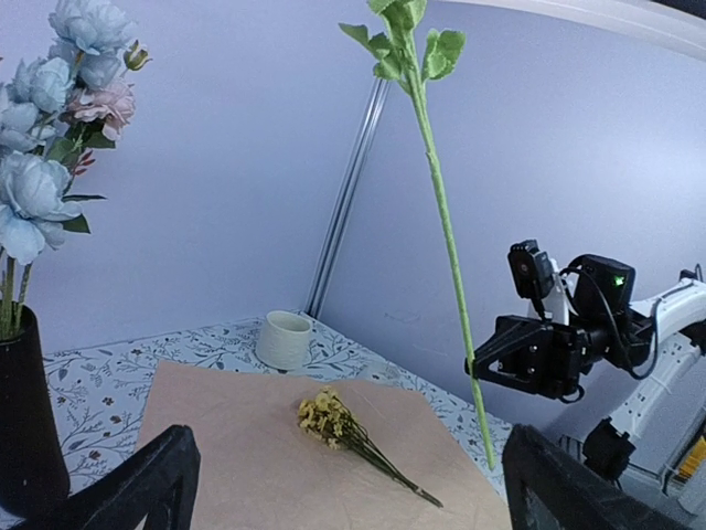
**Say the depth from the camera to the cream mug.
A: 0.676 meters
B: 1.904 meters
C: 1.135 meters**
A

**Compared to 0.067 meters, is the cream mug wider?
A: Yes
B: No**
A

